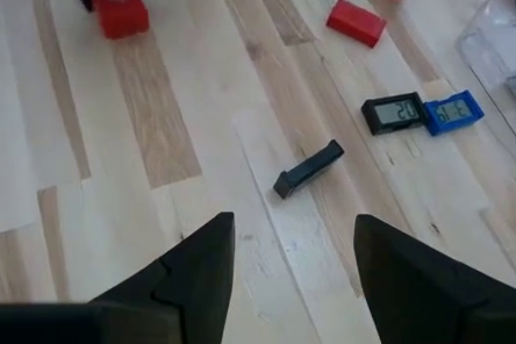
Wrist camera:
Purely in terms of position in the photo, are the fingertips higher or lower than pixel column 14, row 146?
lower
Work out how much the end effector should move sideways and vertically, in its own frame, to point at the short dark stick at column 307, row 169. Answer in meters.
right 0.028 m, then down 0.060 m
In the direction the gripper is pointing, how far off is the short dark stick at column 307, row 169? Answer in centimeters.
20.3 cm
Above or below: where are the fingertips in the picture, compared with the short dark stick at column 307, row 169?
below
